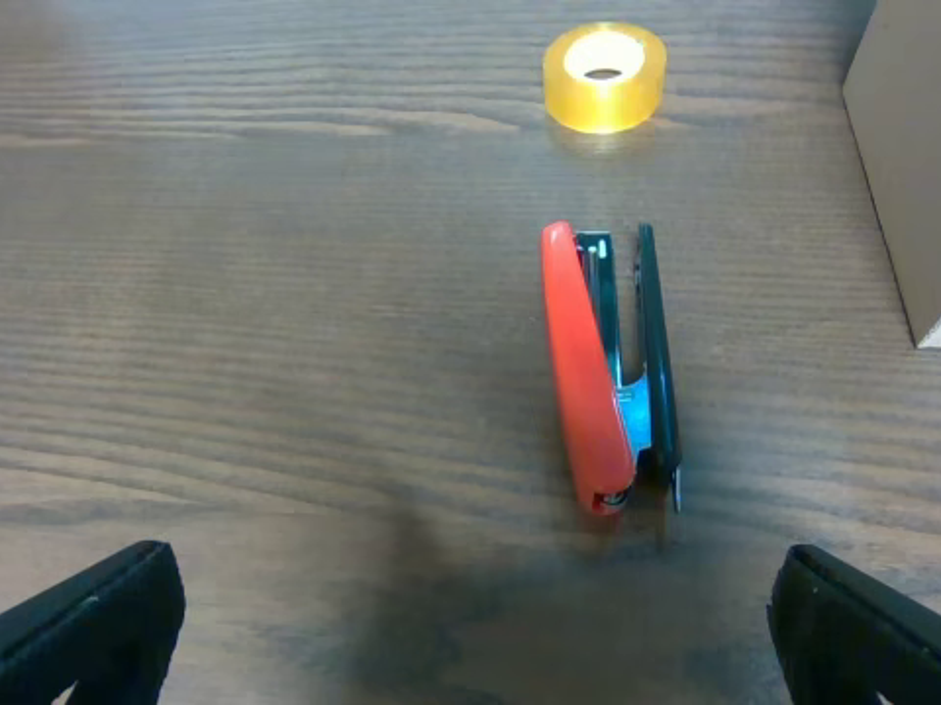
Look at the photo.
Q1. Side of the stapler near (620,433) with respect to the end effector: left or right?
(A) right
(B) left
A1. (A) right

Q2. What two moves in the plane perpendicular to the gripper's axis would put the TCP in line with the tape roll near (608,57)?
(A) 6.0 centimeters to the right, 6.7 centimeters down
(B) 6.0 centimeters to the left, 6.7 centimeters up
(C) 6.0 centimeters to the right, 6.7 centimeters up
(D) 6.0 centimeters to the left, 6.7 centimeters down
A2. (C) 6.0 centimeters to the right, 6.7 centimeters up

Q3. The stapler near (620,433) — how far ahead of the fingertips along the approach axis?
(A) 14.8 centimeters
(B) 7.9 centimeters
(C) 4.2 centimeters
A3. (B) 7.9 centimeters

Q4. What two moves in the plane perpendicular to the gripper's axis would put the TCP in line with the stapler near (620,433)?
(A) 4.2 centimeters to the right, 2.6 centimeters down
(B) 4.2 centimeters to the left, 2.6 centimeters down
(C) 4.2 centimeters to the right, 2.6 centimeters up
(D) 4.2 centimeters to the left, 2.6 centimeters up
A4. (A) 4.2 centimeters to the right, 2.6 centimeters down

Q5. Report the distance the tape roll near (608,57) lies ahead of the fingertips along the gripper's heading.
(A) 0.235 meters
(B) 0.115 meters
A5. (A) 0.235 meters

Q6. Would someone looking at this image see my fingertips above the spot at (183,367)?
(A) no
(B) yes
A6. (A) no

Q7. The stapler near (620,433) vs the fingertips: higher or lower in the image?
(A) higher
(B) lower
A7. (A) higher

